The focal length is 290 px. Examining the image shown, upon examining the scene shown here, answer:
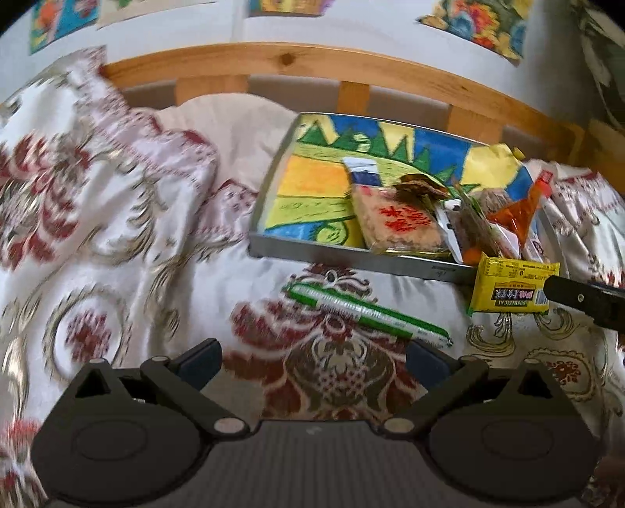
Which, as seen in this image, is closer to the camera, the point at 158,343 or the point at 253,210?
the point at 158,343

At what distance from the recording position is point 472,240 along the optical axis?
0.271 meters

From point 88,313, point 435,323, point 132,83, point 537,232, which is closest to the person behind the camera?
point 88,313

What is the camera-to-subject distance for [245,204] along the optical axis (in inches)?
12.73

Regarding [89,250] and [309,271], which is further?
[309,271]

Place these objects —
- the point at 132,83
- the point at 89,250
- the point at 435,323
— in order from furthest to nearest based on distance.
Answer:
the point at 132,83 > the point at 435,323 > the point at 89,250

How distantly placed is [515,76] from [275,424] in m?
0.675

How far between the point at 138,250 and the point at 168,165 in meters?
0.124

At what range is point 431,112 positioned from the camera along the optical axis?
403 mm

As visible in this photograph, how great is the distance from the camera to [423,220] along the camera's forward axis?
25.5cm

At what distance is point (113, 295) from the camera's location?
0.596 ft

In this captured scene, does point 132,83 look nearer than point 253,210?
No

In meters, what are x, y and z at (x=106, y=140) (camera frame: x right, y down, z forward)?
(-0.263, -0.165, 0.267)

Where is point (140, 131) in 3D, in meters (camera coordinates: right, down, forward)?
(-0.221, -0.176, 0.286)

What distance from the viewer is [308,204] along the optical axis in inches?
12.79

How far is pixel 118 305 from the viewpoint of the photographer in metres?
0.182

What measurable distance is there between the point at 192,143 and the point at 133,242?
0.166 meters

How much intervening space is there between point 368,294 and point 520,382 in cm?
18.6

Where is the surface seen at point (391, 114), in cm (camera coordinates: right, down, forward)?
(12.5, -25.5, 41.0)

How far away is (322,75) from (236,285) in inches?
13.23

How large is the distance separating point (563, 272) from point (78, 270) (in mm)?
470

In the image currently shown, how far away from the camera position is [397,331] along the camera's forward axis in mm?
219

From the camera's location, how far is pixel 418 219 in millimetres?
256
